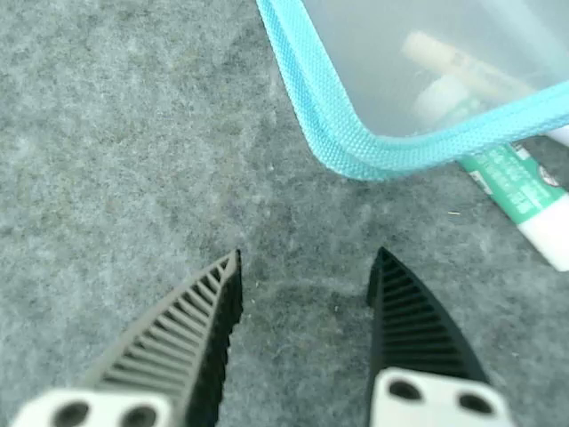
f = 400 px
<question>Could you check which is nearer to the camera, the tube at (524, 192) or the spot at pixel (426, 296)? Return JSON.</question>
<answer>{"answer": "spot at pixel (426, 296)"}</answer>
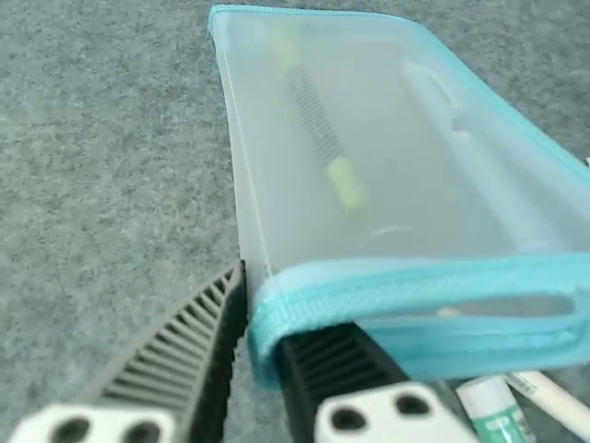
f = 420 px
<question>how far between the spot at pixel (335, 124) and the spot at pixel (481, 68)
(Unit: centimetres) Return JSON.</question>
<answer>{"answer_cm": 9.3}</answer>
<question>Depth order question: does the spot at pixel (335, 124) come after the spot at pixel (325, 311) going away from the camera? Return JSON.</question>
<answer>{"answer": true}</answer>
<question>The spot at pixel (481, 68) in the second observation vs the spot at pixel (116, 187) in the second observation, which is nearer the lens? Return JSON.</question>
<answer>{"answer": "spot at pixel (116, 187) in the second observation"}</answer>
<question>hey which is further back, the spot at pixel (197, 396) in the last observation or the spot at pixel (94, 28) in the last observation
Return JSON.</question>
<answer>{"answer": "spot at pixel (94, 28) in the last observation"}</answer>
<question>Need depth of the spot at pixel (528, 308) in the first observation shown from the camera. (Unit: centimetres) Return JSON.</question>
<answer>{"answer_cm": 13.4}</answer>
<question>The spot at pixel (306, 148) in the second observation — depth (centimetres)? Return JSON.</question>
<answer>{"answer_cm": 21.3}</answer>
